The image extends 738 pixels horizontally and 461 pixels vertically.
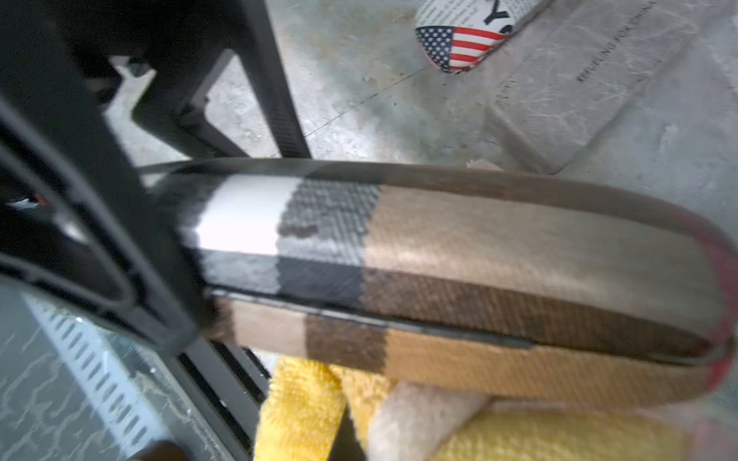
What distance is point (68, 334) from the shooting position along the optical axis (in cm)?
30.7

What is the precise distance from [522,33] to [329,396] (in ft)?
0.912

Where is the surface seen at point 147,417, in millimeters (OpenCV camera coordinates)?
(-183, 145, 281)

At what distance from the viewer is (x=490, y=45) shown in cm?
22.4

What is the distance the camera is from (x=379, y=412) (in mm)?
66

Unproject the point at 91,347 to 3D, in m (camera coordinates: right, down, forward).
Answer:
(-0.245, 0.096, 0.300)

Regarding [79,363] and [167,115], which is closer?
[167,115]

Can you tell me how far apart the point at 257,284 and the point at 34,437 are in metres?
0.396

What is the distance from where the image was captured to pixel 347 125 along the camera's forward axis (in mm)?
266

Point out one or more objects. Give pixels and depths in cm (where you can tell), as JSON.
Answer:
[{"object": "cloth", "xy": [537, 457]}, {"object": "case", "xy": [464, 270], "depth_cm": 5.3}]

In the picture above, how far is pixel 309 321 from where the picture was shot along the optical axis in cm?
6.3

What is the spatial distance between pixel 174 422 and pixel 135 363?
59 mm

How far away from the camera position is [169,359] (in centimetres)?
28.0

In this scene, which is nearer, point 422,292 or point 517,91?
point 422,292

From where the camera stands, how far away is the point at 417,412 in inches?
2.48

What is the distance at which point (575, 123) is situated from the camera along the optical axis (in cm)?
19.8

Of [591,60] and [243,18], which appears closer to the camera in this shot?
[243,18]

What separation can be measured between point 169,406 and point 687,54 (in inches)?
18.78
